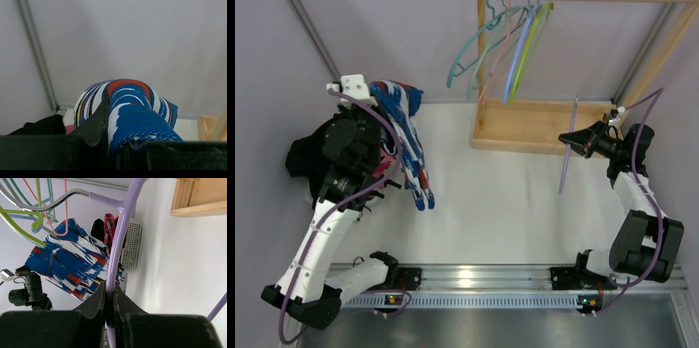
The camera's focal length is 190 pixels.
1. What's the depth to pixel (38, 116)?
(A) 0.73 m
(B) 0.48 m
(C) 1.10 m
(A)
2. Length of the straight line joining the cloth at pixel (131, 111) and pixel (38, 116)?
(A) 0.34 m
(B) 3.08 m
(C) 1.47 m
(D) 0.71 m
(D)
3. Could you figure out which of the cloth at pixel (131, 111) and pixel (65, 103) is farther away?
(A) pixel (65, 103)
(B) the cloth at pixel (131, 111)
(A)
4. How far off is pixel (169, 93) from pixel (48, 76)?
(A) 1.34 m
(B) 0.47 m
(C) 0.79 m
(B)
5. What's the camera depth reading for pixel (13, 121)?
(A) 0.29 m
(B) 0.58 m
(B)
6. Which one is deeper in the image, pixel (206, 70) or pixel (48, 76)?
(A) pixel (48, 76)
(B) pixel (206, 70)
(A)
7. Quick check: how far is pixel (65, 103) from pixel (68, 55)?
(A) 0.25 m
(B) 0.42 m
(A)
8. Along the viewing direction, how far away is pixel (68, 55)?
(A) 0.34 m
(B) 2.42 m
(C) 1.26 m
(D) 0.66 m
(D)
